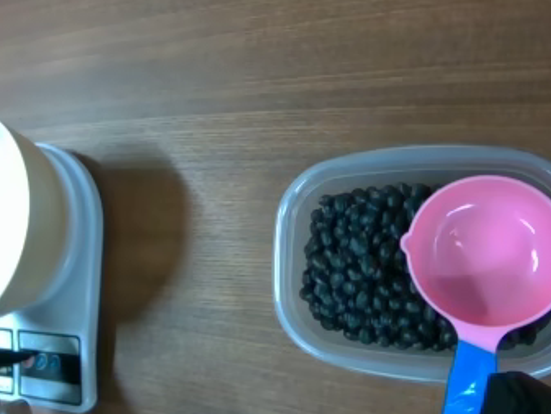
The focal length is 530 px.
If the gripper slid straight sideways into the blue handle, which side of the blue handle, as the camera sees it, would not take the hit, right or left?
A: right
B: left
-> A
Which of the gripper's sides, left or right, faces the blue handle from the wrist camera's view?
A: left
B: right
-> B
